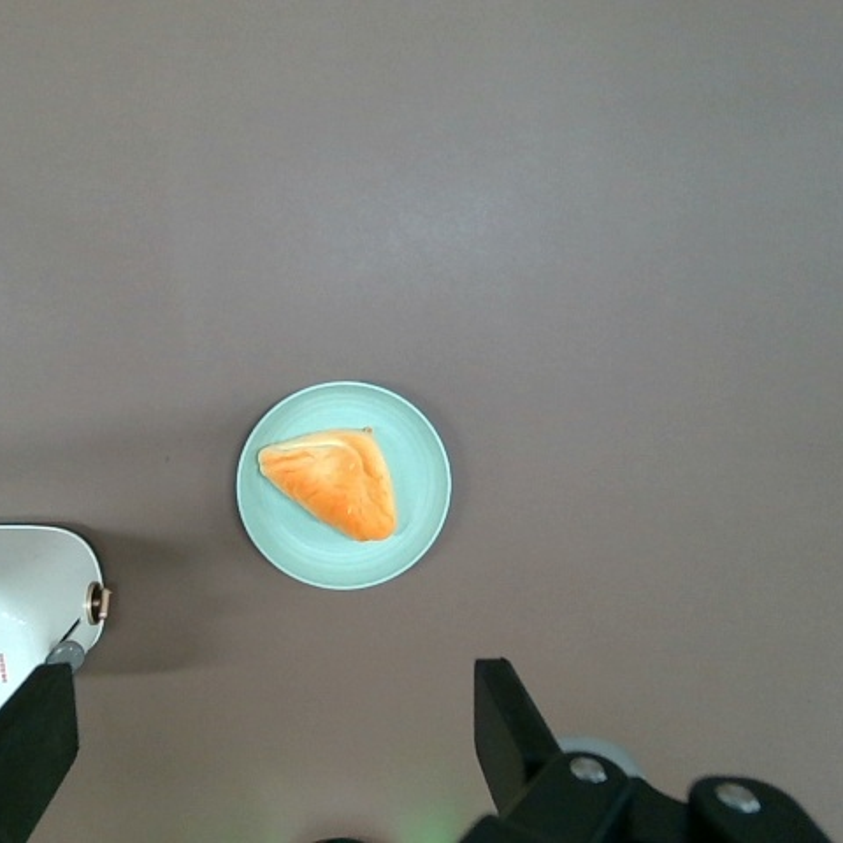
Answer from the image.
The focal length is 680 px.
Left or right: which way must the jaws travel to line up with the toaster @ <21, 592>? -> Left.
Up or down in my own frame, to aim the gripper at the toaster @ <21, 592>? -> Down.
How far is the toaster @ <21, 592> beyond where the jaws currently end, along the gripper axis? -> 360 mm.
